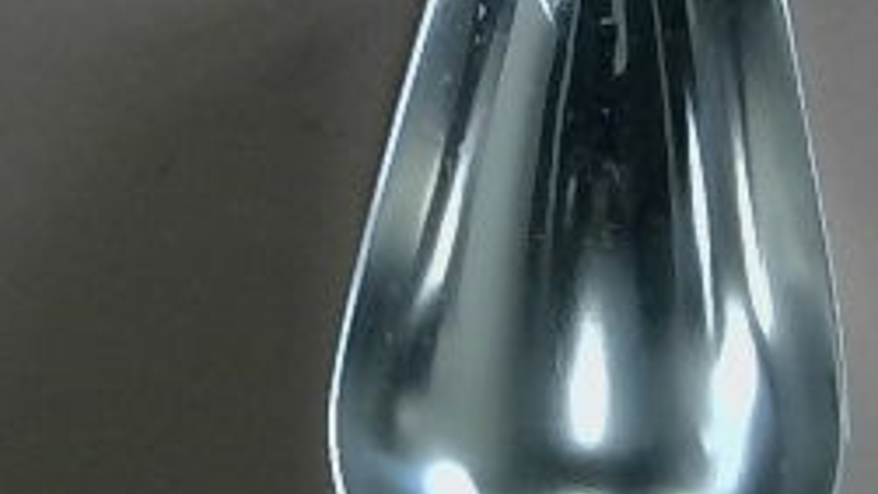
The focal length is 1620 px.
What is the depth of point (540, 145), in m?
0.321
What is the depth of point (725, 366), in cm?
31.4
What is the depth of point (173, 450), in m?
0.348
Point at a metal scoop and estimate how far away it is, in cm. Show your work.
Position in the image: (585, 376)
Endpoints: (337, 363), (839, 455)
Span in the image = sqrt((839 - 337)**2 + (455 - 363)**2) = 510 px
Actual span ~ 10.0 cm
Depth = focal length * actual span / span in the image = 1620 * 10.0 / 510 = 31.8 cm
